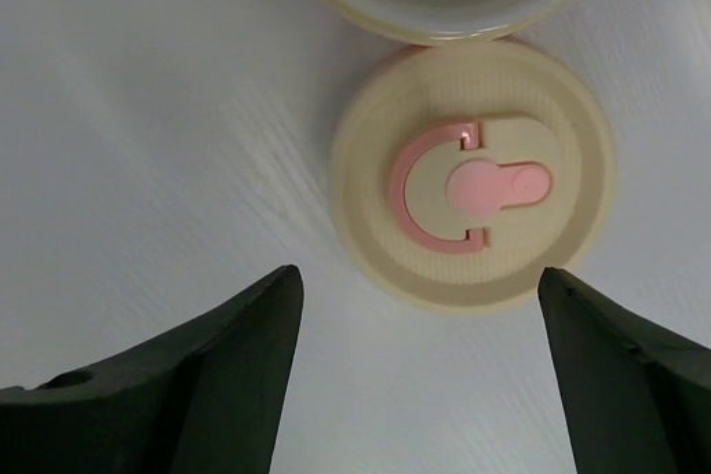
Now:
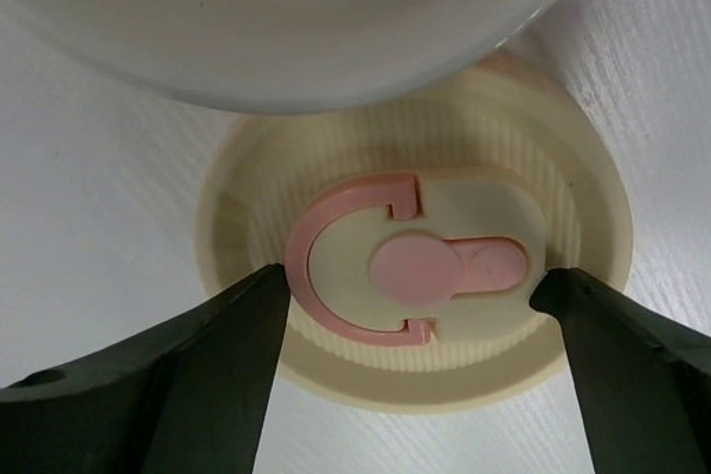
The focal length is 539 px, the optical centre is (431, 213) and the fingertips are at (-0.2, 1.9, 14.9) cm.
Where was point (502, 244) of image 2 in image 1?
[534, 167]
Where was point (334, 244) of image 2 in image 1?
[424, 169]
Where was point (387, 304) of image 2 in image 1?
[456, 216]
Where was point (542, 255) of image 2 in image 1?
[558, 176]
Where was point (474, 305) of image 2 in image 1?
[515, 215]
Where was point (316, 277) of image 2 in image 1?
[409, 197]
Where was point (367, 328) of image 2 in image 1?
[440, 238]
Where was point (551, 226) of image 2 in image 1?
[562, 158]
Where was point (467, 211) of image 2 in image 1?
[513, 143]
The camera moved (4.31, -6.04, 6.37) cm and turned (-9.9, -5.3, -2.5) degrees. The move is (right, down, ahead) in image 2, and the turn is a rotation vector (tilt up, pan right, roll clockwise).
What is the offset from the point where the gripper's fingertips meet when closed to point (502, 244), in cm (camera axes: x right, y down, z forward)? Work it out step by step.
Match in image 1: (534, 167)
Lens distortion: small
Corrected for the turn = (534, 167) rotated by (9.9, 5.3, 2.5) degrees = (595, 75)
Parallax in y = 75 - 244 = -169 px
Pixels from centre = 75 - 213 = -138 px
Depth = (focal length * move down - pixels from centre * move ahead) / parallax = (539 * (-6.04) - (-138) * 6.37) / (-169) = (-3255.56 - (-879.06)) / (-169) = -2376.5 / (-169) = 14.1 cm
Right of the camera = (x - centre x) * depth / focal length = (502 - 431) * 14.1 / 539 = 1.9 cm
Down from the camera = (y - centre y) * depth / focal length = (244 - 213) * 14.1 / 539 = 0.8 cm
Offset = (right, down, depth) - fingertips = (1.9, 0.8, 14.1) - (-0.2, 1.9, 14.9) = (2.1, -1.1, -0.8) cm
If I closed now, would that point be between the fingertips? maybe
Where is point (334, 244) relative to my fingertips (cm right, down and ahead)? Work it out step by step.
Match in image 1: (424, 169)
Lens distortion: small
Corrected for the turn = (424, 169) rotated by (9.9, 5.3, 2.5) degrees = (479, 73)
Parallax in y = 73 - 244 = -171 px
Pixels from centre = 73 - 213 = -140 px
Depth = (focal length * move down - pixels from centre * move ahead) / parallax = (539 * (-6.04) - (-140) * 6.37) / (-171) = (-3255.56 - (-891.8)) / (-171) = -2363.76 / (-171) = 13.8 cm
Right of the camera = (x - centre x) * depth / focal length = (334 - 431) * 13.8 / 539 = -2.5 cm
Down from the camera = (y - centre y) * depth / focal length = (244 - 213) * 13.8 / 539 = 0.8 cm
Offset = (right, down, depth) - fingertips = (-2.5, 0.8, 13.8) - (-0.2, 1.9, 14.9) = (-2.3, -1.1, -1.1) cm
If I closed now, would that point be between the fingertips? maybe
